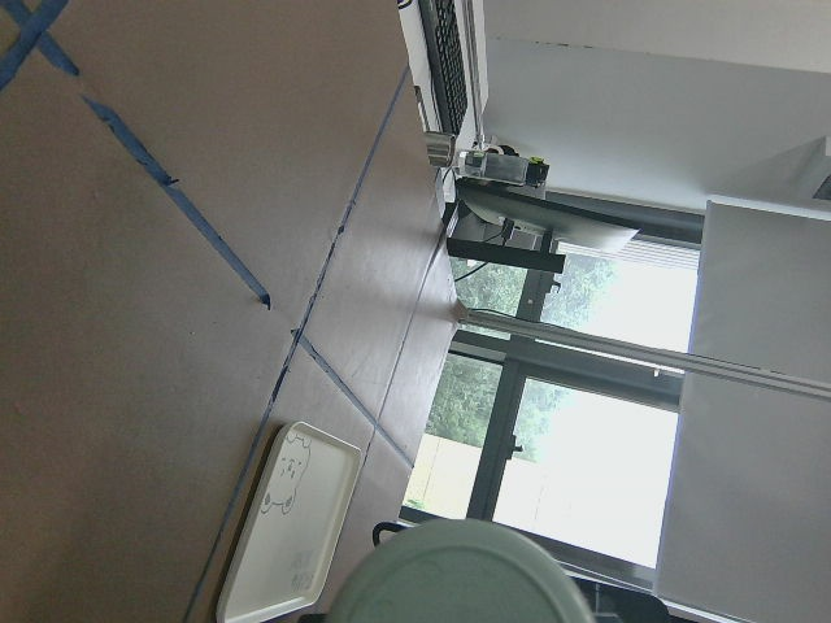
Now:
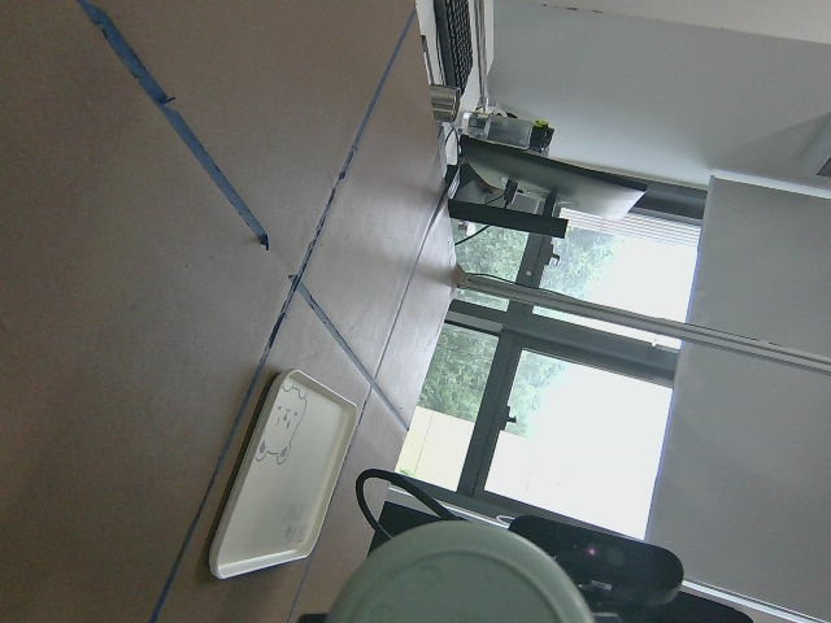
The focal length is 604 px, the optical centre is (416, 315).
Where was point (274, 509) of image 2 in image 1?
[280, 558]
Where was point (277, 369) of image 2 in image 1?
[280, 422]
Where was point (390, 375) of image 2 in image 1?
[393, 415]
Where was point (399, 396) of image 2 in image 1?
[403, 435]
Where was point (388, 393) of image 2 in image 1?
[392, 433]
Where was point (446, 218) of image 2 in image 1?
[445, 257]
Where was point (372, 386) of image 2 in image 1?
[375, 427]
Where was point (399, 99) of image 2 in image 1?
[395, 151]
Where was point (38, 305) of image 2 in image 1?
[50, 386]
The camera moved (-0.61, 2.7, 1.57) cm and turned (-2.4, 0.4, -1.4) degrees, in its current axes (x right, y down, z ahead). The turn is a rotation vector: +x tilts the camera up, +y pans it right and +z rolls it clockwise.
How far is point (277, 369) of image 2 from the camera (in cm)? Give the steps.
Same point in image 1: (280, 422)
Lens distortion: small
With the camera's turn undone = (280, 422) rotated by (2.4, -0.4, 1.4) degrees = (274, 393)
Parallax in y = 393 - 369 = 24 px
Pixels from centre = 393 - 315 = 78 px
Depth = (focal length · move down - pixels from centre · move ahead) / parallax = (604 · 2.7 - 78 · 1.57) / 24 = (1630.8 - 122.46) / 24 = 1508.34 / 24 = 62.8 cm
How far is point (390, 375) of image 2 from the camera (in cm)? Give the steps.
Same point in image 1: (393, 415)
Lens distortion: small
With the camera's turn undone = (393, 415) rotated by (2.4, -0.4, 1.4) degrees = (387, 389)
Parallax in y = 389 - 375 = 14 px
Pixels from centre = 389 - 315 = 74 px
Depth = (focal length · move down - pixels from centre · move ahead) / parallax = (604 · 2.7 - 74 · 1.57) / 14 = (1630.8 - 116.18) / 14 = 1514.62 / 14 = 108.2 cm
